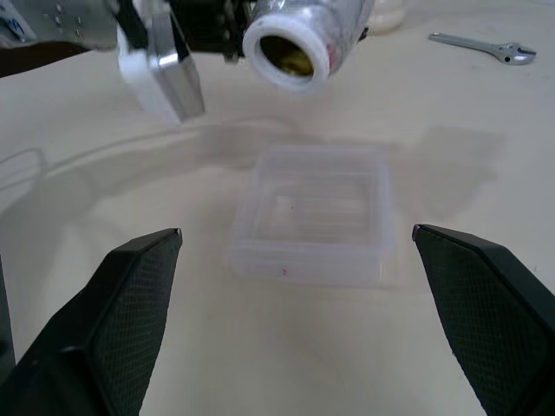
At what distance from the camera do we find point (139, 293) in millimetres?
71

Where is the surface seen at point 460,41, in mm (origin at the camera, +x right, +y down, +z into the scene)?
(250, -217, 443)

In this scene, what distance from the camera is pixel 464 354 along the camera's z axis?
77 millimetres

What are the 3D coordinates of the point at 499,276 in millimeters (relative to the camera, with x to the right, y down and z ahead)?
(45, 14, 66)

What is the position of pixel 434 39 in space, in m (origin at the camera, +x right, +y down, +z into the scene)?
(0.223, -0.227, 0.459)

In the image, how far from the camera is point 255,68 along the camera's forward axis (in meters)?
0.161

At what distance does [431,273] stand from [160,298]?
0.073 metres

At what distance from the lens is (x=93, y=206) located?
0.976 ft

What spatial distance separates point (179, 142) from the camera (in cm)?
34.7

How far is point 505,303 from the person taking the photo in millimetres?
64

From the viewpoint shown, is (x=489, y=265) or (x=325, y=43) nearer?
(x=489, y=265)

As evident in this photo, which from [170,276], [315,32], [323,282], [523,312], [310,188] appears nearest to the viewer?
[523,312]

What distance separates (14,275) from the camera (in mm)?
249

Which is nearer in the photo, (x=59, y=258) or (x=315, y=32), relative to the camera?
(x=315, y=32)

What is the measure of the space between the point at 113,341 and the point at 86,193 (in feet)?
0.954

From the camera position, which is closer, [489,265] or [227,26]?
[489,265]

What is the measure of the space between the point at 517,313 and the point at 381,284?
14.0 centimetres

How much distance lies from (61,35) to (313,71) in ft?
0.454

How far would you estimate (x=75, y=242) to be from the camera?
26.9 cm

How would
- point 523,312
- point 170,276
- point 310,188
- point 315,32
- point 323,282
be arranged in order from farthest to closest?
point 310,188 > point 323,282 > point 315,32 > point 170,276 > point 523,312

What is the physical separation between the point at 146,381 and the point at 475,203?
0.813 ft

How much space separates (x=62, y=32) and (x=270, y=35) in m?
0.115

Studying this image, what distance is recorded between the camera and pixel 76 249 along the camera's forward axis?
0.865 feet
